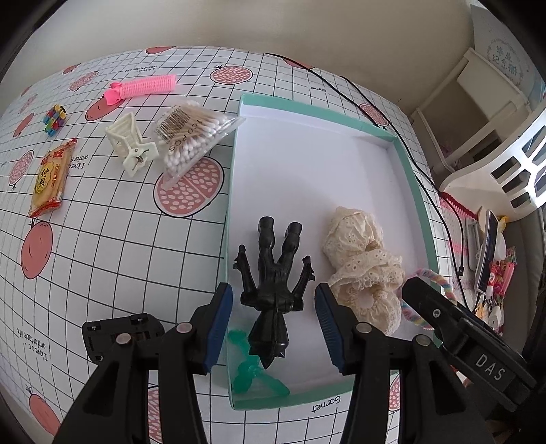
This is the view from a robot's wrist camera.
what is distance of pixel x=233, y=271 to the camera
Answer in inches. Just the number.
6.5

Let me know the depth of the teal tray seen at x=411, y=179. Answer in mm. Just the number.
229

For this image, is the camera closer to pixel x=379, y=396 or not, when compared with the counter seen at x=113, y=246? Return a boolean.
true

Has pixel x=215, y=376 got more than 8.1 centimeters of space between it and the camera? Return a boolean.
true

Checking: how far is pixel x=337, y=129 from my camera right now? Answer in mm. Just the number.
244

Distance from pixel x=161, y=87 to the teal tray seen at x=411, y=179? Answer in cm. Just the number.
36.0

